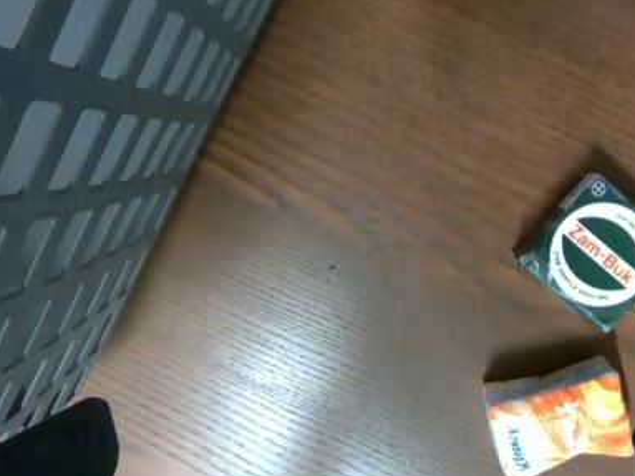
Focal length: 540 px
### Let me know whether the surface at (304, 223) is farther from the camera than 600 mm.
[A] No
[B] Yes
[A]

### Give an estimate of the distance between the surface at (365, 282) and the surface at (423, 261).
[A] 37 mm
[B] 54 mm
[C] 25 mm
[A]

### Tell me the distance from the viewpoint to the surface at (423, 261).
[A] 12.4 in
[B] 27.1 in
[A]

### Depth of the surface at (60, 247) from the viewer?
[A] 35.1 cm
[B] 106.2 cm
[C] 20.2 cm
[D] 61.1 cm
[C]

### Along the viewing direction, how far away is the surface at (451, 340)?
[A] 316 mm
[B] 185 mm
[A]

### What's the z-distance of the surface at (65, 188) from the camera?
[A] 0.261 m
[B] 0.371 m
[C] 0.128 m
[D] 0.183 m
[D]

